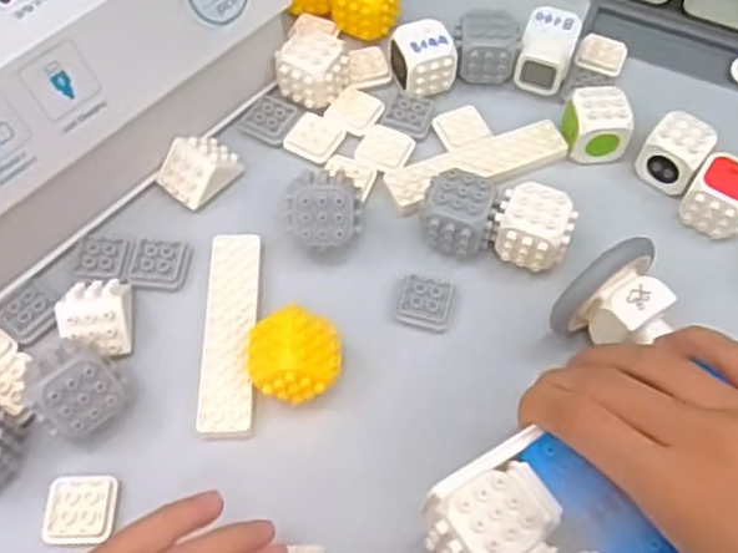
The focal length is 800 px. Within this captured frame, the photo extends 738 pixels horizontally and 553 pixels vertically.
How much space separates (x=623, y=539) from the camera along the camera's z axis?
0.279 m

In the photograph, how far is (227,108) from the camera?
0.441 m

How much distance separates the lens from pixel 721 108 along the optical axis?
469 mm

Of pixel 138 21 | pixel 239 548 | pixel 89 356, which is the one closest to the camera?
pixel 239 548

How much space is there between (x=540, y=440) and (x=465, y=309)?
0.356ft

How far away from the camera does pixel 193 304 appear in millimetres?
388

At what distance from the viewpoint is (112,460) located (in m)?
0.350

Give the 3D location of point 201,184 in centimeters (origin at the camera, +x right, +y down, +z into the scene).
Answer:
(-8.6, -4.7, 41.1)

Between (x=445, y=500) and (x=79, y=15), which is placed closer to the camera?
(x=445, y=500)

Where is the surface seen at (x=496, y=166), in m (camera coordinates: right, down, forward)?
(0.069, -0.060, 0.430)

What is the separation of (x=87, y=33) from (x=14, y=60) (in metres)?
0.035

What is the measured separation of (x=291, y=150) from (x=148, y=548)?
0.770 ft

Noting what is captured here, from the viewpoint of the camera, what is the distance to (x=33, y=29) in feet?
1.167

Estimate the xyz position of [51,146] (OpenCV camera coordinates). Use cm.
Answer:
(-14.2, -5.8, 36.0)

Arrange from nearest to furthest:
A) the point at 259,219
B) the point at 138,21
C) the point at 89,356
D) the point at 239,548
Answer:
the point at 239,548 < the point at 89,356 < the point at 138,21 < the point at 259,219

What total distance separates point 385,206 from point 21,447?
0.207m

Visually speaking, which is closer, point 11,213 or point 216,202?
point 11,213

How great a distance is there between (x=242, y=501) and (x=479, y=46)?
0.273 m

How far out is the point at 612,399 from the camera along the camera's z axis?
0.926 feet

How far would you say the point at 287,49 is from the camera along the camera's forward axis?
1.441ft

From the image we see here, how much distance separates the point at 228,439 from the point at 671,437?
187 millimetres

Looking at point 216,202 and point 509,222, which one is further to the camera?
point 216,202

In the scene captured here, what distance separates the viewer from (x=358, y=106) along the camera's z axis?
0.450m
